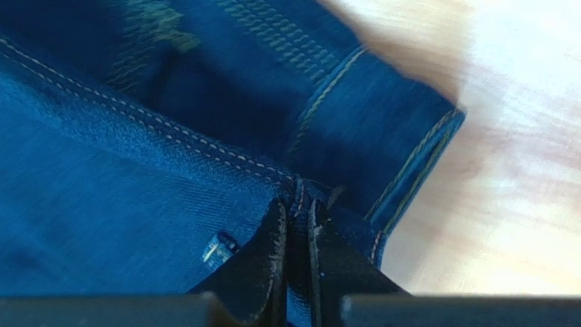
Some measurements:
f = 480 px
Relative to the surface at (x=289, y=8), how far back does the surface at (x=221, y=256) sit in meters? 0.048
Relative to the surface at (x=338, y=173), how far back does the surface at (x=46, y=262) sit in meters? 0.067
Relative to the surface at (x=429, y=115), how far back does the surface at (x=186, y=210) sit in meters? 0.044
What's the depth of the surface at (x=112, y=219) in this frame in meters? 0.221
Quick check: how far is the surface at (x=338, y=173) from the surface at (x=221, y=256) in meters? 0.072
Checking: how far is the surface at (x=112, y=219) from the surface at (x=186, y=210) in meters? 0.040
